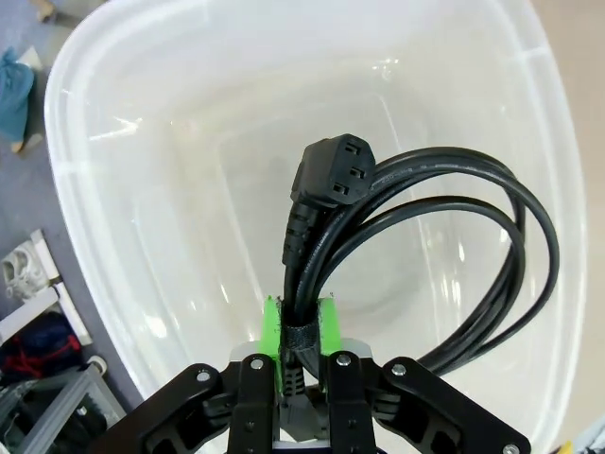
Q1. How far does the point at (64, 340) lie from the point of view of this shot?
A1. Somewhere near 111.1 cm.

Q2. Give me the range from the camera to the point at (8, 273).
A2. It's roughly 103.2 cm from the lens.

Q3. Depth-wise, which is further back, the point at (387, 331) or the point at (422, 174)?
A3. Probably the point at (387, 331).

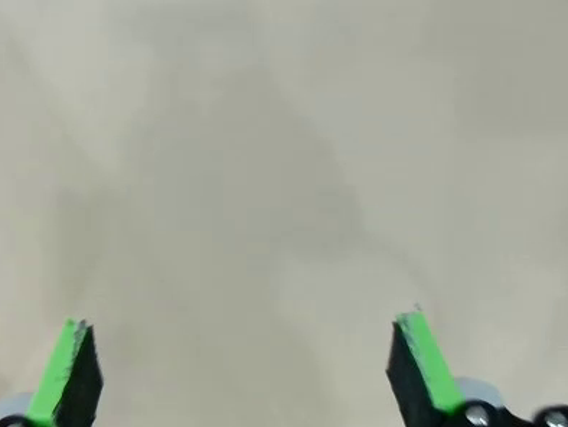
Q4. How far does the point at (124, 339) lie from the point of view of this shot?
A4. Somewhere near 26.8 cm.

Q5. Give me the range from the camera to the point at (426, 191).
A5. It's roughly 27.0 cm from the lens.

